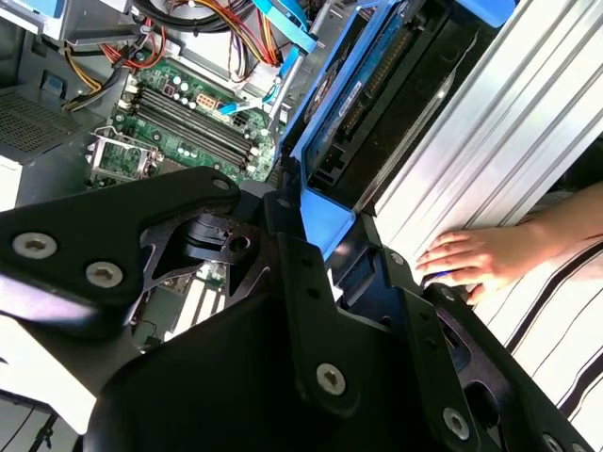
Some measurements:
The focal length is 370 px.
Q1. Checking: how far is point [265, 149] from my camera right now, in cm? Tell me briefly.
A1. 43 cm.

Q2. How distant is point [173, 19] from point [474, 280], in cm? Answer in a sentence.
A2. It comes to 44 cm.

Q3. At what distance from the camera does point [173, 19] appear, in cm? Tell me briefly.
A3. About 32 cm.

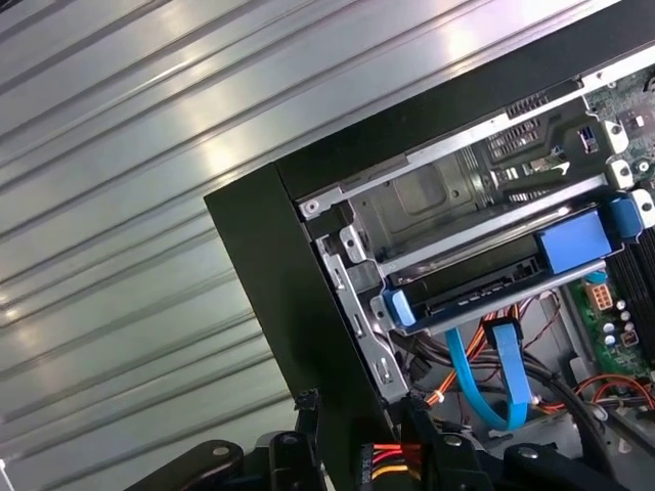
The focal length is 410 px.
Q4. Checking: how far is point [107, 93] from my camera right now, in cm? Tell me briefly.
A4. 36 cm.

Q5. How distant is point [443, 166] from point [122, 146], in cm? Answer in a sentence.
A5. It comes to 28 cm.

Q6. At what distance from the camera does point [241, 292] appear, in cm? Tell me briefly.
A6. About 37 cm.

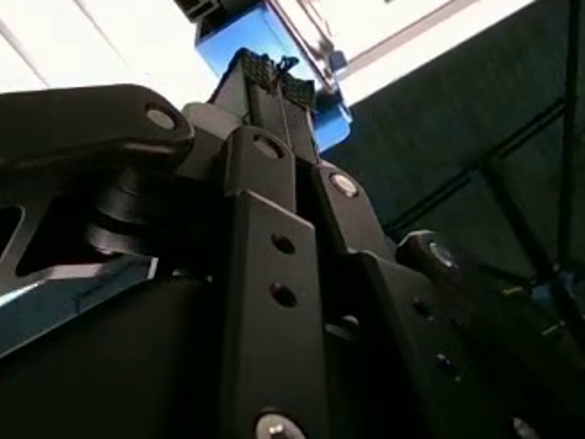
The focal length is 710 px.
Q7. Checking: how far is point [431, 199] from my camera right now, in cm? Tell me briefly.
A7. 135 cm.

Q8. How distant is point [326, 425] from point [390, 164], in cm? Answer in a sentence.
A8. It comes to 126 cm.

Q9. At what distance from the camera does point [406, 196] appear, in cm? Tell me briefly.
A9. About 136 cm.

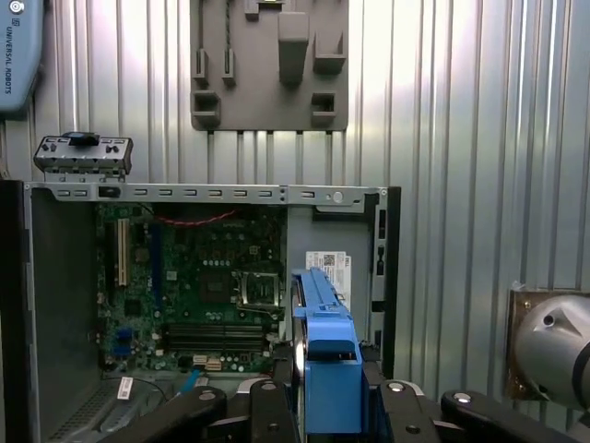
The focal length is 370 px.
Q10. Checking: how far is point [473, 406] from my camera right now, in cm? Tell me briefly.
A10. 10 cm.

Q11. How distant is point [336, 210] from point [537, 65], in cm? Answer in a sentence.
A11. It comes to 39 cm.

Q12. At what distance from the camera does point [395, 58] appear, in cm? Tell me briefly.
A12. About 48 cm.

